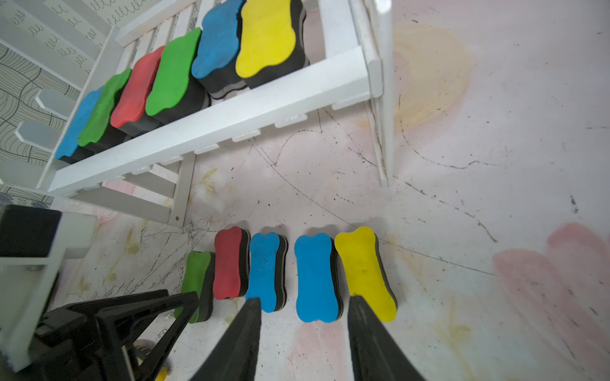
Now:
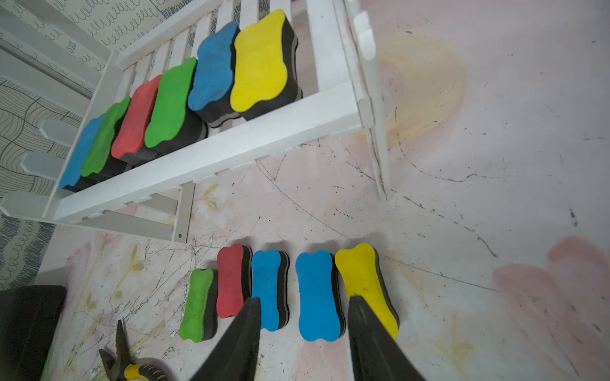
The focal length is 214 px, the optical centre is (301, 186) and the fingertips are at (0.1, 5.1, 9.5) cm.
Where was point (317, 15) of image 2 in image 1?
out of view
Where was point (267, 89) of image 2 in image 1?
[274, 54]
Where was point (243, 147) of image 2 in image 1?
[248, 114]
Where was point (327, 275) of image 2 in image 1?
[326, 258]
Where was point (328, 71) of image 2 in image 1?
[337, 41]
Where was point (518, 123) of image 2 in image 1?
[521, 112]
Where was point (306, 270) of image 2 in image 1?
[305, 253]
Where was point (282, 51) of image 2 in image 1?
[291, 17]
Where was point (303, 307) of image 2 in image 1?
[301, 290]
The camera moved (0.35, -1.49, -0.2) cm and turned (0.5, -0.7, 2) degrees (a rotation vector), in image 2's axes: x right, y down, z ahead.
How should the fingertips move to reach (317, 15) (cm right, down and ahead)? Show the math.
Same point in image 1: out of view, so can't triangulate
Depth by eye ≈ 15.1 cm
Right of the camera ≈ 1.1 cm
Down from the camera ≈ -11.3 cm
Offset = (right, down, depth) − fingertips = (1.1, -11.3, 15.1) − (0.1, 5.1, 9.5) = (1.0, -16.4, 5.6) cm
Would the fingertips close on that exact spot? no
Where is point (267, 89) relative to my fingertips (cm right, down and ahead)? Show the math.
Same point in image 1: (274, 54)
Lens distortion: small
Without the rotation = (274, 54) rotated by (-0.5, 0.7, -2) degrees = (272, 58)
Parallax in y = 58 − 89 = -31 px
Pixels from centre = 58 − 186 = -128 px
Depth = (focal length × move down − pixels from centre × move ahead) / parallax = (214 × (-1.49) − (-128) × (-0.2)) / (-31) = (-318.86 − 25.6) / (-31) = -344.46 / (-31) = 11.1 cm
Right of the camera ≈ -1.8 cm
Down from the camera ≈ -4.7 cm
Offset = (right, down, depth) − fingertips = (-1.8, -4.7, 11.1) − (0.1, 5.1, 9.5) = (-1.9, -9.8, 1.6) cm
Would the fingertips close on that exact spot? no
